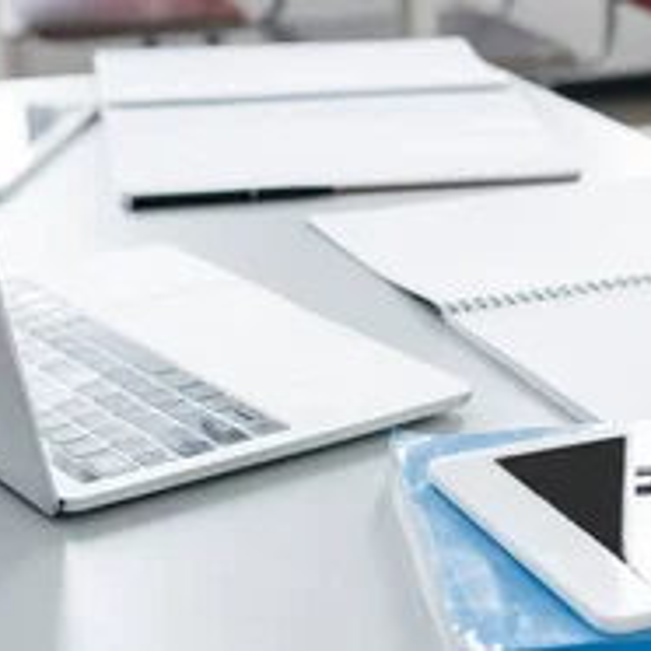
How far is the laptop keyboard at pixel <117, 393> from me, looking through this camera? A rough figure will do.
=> 5 feet
